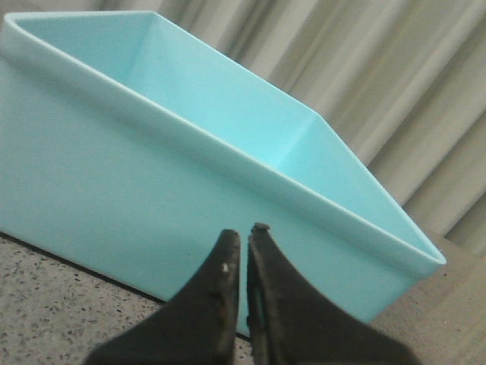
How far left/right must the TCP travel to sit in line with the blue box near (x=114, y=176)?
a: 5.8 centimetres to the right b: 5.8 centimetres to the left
b
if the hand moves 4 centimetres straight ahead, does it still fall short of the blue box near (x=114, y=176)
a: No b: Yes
b
